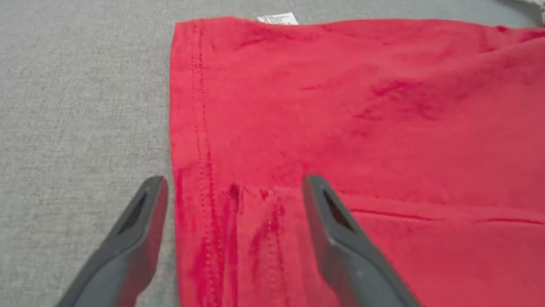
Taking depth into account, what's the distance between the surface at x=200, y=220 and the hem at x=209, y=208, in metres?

0.006 metres

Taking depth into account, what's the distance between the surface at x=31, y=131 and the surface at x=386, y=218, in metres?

0.167 metres

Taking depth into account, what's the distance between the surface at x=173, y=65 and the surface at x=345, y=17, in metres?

0.129 metres

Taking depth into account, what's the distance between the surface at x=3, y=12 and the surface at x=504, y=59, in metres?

0.344 metres

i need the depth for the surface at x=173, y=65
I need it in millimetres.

191 millimetres

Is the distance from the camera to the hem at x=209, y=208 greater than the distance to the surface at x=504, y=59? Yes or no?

no

